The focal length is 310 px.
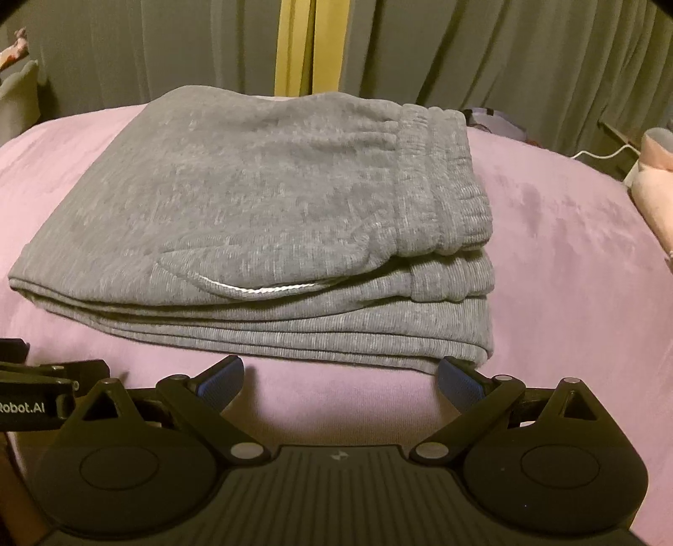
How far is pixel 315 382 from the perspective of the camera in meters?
0.176

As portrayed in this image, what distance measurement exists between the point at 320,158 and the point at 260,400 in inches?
7.31

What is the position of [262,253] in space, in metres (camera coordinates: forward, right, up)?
(0.157, -0.043, 0.017)

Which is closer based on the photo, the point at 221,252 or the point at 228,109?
the point at 221,252

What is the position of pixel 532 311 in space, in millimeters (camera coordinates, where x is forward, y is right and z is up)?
(220, 151, -21)

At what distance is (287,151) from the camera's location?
0.791ft

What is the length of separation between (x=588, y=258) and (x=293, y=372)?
1.035 ft

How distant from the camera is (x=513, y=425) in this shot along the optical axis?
80 millimetres

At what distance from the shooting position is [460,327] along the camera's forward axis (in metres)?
0.176

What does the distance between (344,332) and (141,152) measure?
251 mm

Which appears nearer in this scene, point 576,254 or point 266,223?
point 266,223

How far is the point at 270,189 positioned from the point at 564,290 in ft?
0.880

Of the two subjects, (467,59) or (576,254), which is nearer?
(576,254)

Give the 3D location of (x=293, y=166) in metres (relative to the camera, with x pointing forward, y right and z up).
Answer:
(0.239, -0.043, 0.097)

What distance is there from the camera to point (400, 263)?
7.00 inches

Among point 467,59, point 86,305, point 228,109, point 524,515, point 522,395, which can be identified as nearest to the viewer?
point 524,515

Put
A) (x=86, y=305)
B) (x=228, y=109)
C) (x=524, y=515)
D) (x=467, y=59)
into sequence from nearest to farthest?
1. (x=524, y=515)
2. (x=86, y=305)
3. (x=228, y=109)
4. (x=467, y=59)

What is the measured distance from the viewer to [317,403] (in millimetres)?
168

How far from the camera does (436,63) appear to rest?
879mm

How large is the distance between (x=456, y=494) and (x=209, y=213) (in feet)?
0.726

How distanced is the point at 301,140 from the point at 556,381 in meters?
0.282

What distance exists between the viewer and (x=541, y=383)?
185mm

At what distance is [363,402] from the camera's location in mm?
171
